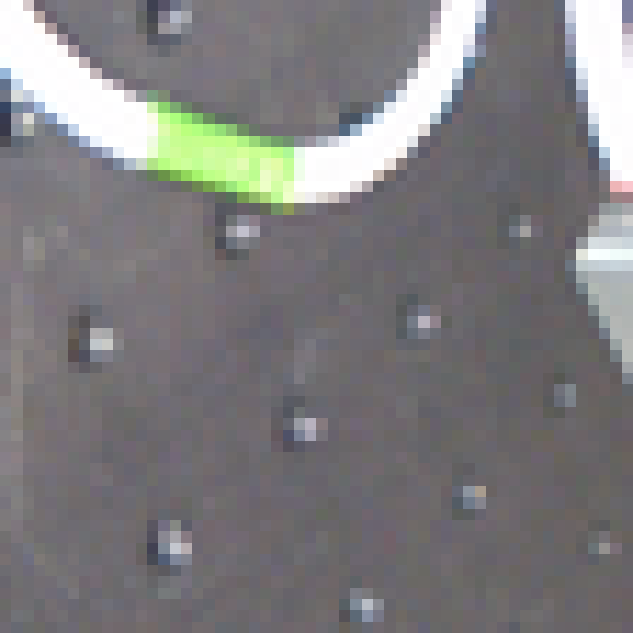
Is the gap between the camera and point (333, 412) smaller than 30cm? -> yes
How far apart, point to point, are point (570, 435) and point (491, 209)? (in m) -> Somewhere around 0.035m.
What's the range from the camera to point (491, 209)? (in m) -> 0.196m from the camera.
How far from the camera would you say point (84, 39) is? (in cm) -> 15.6cm or so.
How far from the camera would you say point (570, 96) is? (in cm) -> Somewhere near 20.6cm.
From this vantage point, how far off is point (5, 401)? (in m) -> That's 0.152m.
